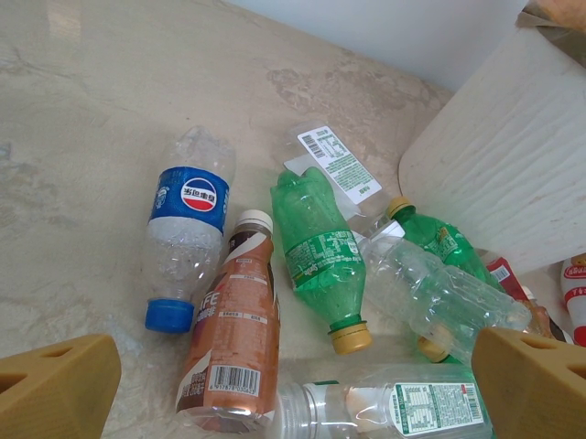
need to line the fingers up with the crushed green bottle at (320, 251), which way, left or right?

Right

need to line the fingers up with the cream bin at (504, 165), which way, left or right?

Right

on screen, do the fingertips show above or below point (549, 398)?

Above

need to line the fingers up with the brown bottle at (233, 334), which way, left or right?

Left

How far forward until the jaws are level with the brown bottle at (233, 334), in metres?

0.092 m

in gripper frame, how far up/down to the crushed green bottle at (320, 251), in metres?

0.075 m down

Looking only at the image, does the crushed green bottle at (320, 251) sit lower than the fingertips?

No

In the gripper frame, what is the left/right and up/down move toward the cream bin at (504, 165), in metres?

0.198 m right, 0.029 m down

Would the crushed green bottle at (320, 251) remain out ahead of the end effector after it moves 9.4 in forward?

No

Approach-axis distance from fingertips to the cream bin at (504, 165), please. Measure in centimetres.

25.1 cm

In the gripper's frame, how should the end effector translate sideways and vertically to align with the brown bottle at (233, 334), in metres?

0.035 m left, 0.085 m down

